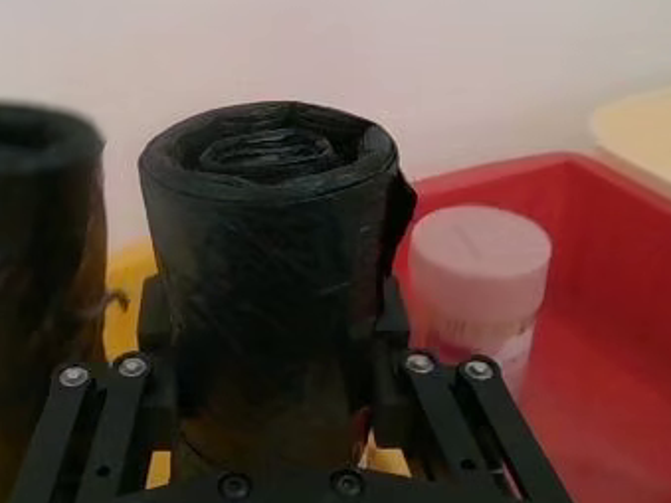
the garbage bag at (270, 206) camera distance (centimetres) = 13
point-to-point distance pixel (575, 313)–pixel (270, 349) (centimetres) = 28
nearest to cam (pixel (363, 163)|pixel (610, 68)) = pixel (363, 163)
d_depth(pixel (575, 313), pixel (286, 300)) (centimetres) = 25
lens-to-pixel (503, 321) distance (centimetres) = 29
nearer of pixel (270, 349) and pixel (626, 50) = pixel (270, 349)
